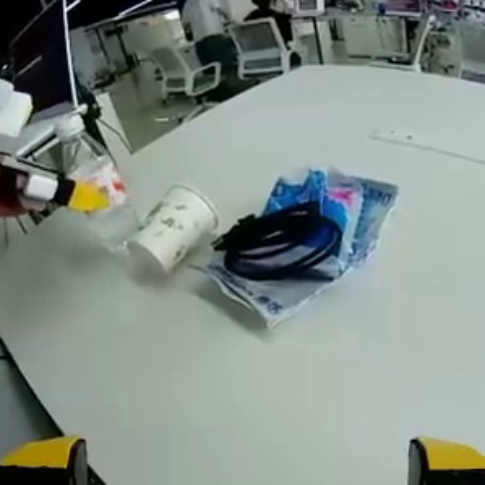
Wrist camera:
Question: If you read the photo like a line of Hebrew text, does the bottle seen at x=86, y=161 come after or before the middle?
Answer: After

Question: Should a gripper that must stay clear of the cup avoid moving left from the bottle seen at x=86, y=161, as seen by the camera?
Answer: No

